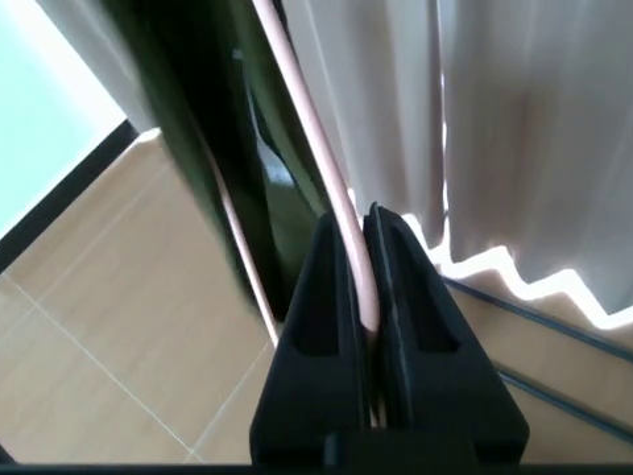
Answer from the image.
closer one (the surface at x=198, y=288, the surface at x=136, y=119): the surface at x=198, y=288
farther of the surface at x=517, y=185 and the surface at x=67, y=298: the surface at x=67, y=298
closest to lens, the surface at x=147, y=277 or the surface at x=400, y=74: the surface at x=400, y=74
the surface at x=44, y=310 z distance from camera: 1.38m
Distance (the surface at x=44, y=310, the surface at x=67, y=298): 0.09m
